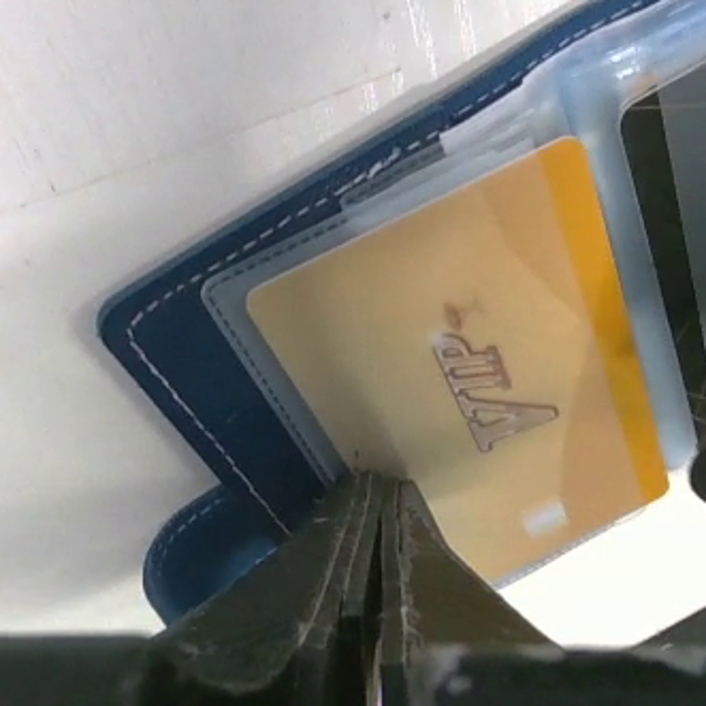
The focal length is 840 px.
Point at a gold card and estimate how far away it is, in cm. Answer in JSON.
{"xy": [459, 355], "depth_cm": 14.0}
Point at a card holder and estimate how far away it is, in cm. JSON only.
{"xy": [611, 73], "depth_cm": 12.7}
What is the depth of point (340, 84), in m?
0.116
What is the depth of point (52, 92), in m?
0.102
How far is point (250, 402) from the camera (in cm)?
13.4
